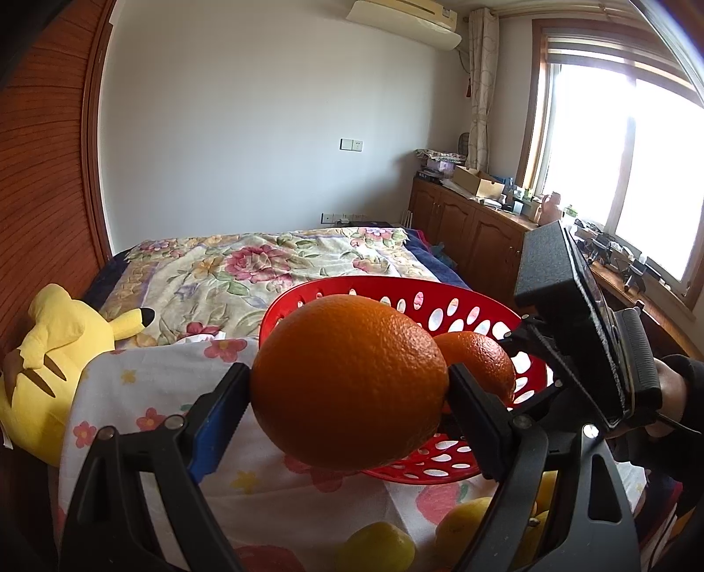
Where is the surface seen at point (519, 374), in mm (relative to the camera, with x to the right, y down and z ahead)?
(161, 79, 210)

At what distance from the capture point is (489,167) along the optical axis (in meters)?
1.75

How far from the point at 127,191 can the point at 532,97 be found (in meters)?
2.95

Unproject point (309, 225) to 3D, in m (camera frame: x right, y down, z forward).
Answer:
(-0.317, -0.516, 2.064)

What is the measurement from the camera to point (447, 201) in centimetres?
177.4

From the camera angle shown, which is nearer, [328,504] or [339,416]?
[339,416]

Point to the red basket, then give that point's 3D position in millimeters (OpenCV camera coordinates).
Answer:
(466,303), at (134, 13, 290)

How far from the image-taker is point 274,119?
1523 millimetres

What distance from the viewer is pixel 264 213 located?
188.6 cm

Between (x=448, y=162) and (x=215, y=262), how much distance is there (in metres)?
1.74

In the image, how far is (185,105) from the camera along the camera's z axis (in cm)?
122.5

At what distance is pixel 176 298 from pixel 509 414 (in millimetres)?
928

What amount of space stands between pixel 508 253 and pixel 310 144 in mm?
1489

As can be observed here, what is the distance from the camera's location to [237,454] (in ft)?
0.63

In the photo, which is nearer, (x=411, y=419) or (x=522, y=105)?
(x=411, y=419)

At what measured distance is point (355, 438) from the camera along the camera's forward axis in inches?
3.13

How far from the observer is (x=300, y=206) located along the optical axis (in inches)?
76.84

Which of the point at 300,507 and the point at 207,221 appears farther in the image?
the point at 207,221
